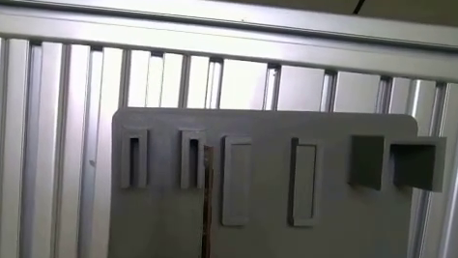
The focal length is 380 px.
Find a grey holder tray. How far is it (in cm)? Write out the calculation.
Location: (312, 193)
Opposite edges: (112, 194), (408, 224)
Span in the image = √((408 - 112)² + (224 - 194)²) = 298 px
True span ≈ 20.5 cm
Distance from the camera = focal length · true span / span in the image = 380 · 20.5 / 298 = 26.1 cm
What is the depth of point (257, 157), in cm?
25.2
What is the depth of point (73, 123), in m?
0.254
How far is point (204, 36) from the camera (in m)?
0.251
